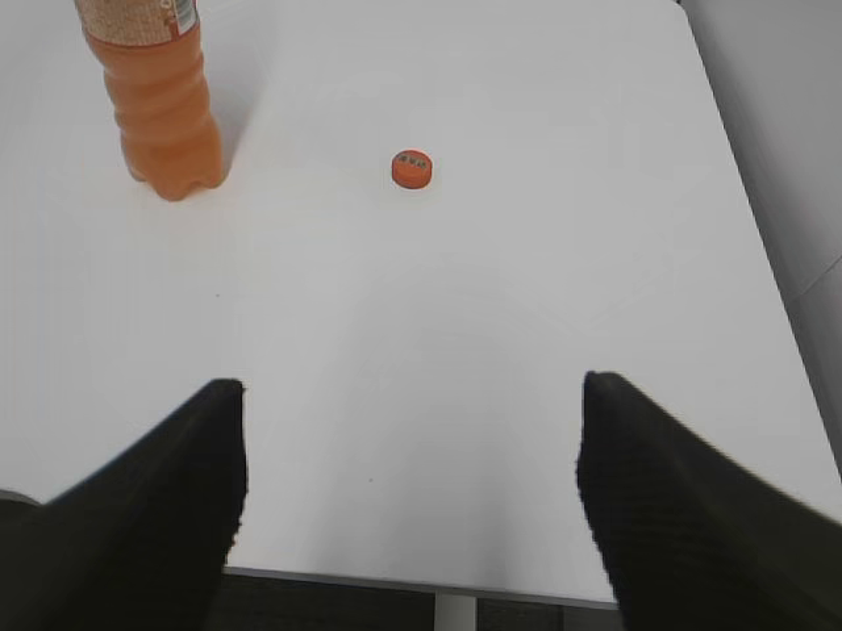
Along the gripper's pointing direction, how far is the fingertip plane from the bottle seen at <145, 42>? 24.4 centimetres from the fingertips.
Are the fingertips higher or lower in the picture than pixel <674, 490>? In the picture, the fingertips appear higher than pixel <674, 490>.
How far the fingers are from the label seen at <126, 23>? About 27.8 centimetres.
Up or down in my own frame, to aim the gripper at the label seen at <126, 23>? In the tool frame, the vertical direction toward the label seen at <126, 23> is up.
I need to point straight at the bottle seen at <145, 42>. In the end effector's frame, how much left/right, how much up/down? Move the gripper 12.8 centimetres left and 5.3 centimetres up.
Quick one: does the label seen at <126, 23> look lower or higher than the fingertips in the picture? The label seen at <126, 23> is higher in the picture.
